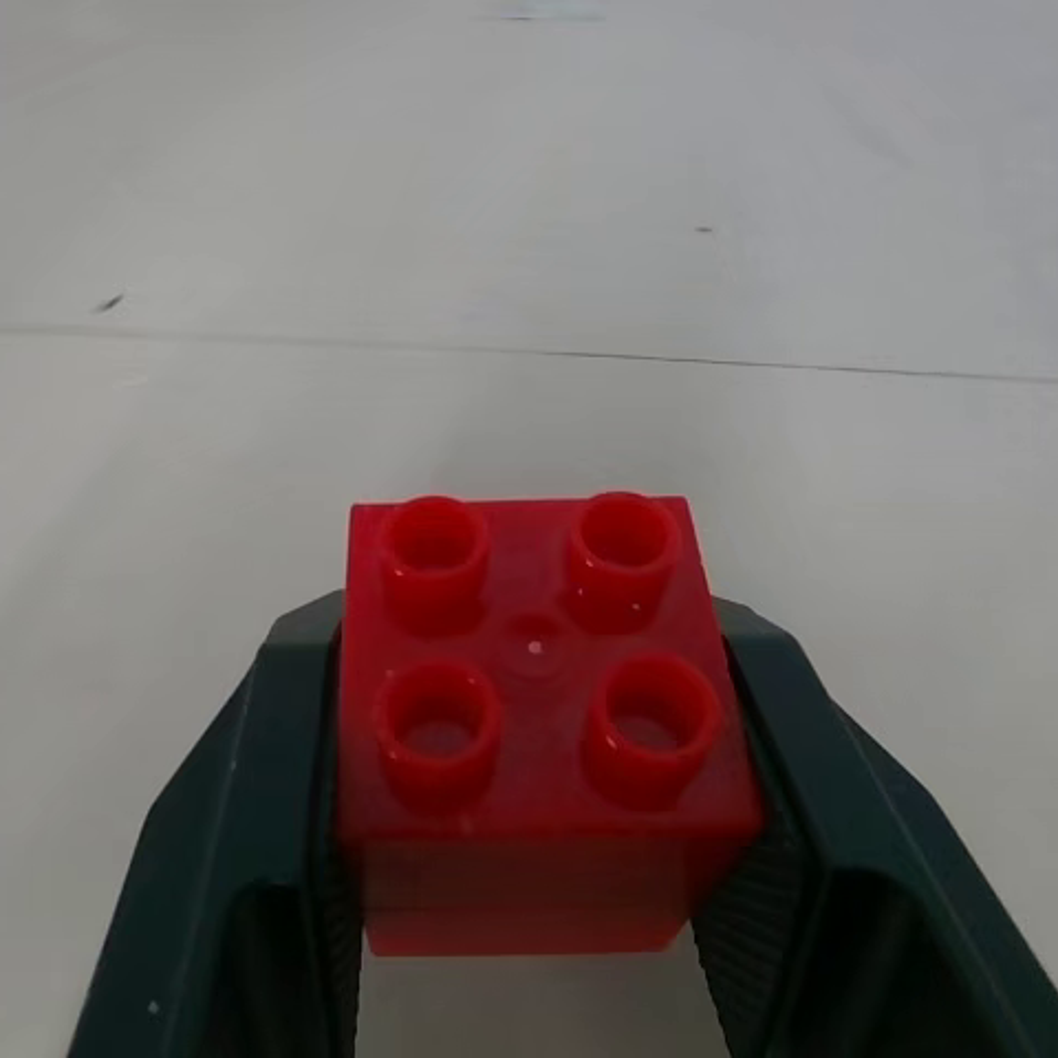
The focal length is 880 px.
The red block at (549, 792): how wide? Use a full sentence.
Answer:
The width of the red block at (549, 792) is 31 mm.
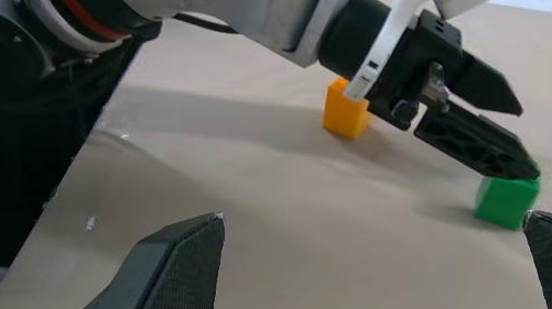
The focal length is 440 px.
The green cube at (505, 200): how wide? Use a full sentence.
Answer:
The width of the green cube at (505, 200) is 35 mm.
